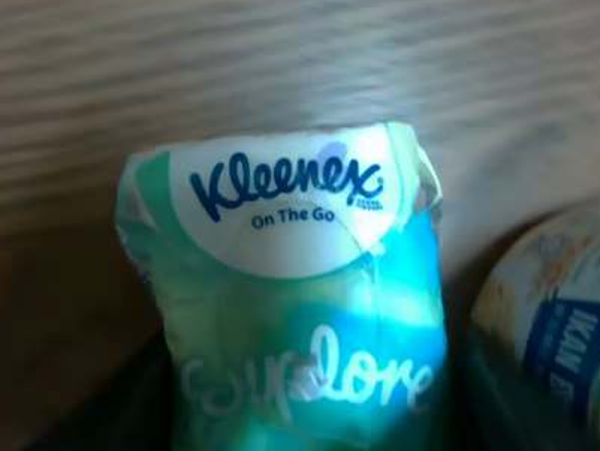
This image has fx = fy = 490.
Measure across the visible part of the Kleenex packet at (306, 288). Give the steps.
Actual size: about 4.3 cm
Edge pixels: (153, 292), (440, 285)
Size in the image = sqrt((440 - 153)^2 + (292 - 285)^2) = 287 px
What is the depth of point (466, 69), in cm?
11.0
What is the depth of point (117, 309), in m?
0.10
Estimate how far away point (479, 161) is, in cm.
11.0
